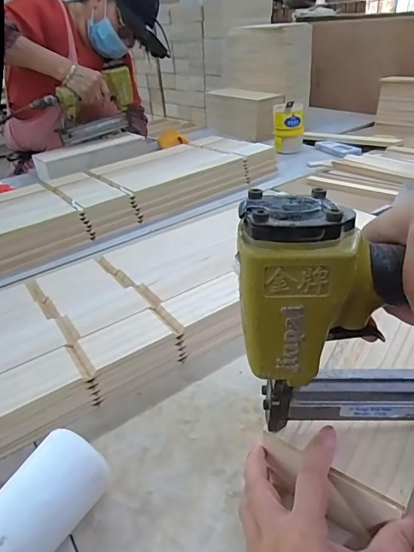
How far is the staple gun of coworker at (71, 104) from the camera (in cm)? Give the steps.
Edge pixels: (29, 107), (125, 63)
Actual size ≈ 27.7 cm
Size in the image = √((125 − 29)² + (107 − 63)²) = 106 px
Focal length ≈ 400 px
Depth = focal length × actual size / size in the image = 400 × 27.7 / 106 = 104.5 cm
